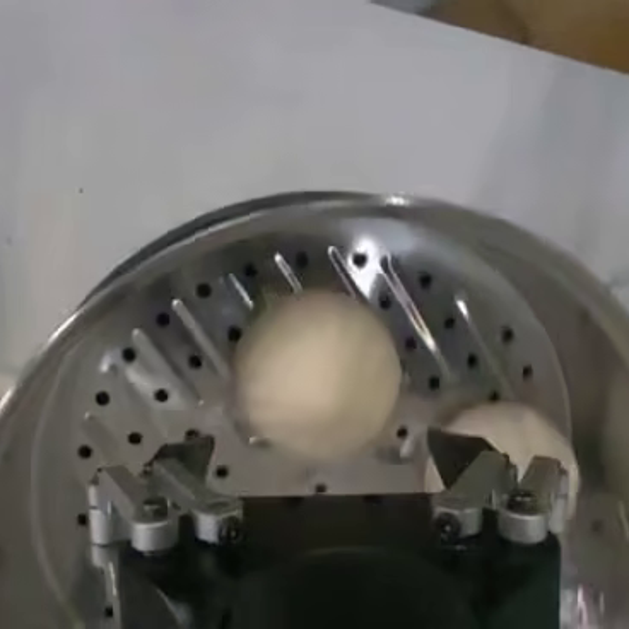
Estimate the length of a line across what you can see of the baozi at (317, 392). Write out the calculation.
Real span ≈ 7.5 cm
Edge pixels: (317, 289), (317, 462)
Apparent span = 462 - 289 = 173 px
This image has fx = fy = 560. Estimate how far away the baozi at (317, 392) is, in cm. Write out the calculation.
Distance = focal length · real span / apparent span = 560 · 7.5 / 173 = 24.3 cm
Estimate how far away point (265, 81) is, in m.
0.38
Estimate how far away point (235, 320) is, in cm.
26.4
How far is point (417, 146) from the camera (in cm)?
41.1
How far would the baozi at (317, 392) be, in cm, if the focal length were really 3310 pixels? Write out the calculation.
Distance = focal length · real span / apparent span = 3310 · 7.5 / 173 = 143.5 cm
